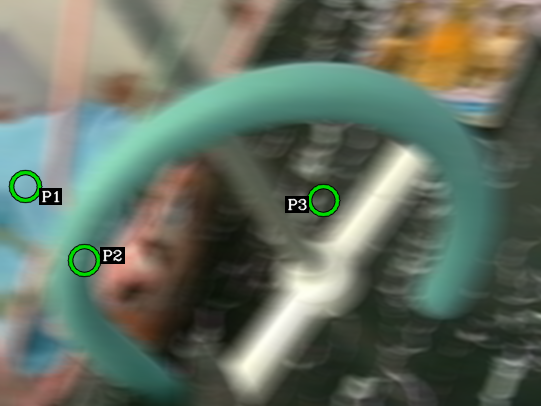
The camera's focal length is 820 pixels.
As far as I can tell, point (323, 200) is 29.6 inches from the camera.
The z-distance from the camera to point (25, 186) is 28.7 inches.
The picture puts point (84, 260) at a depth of 3.8 inches.
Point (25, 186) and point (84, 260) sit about 26.1 inches from each other.
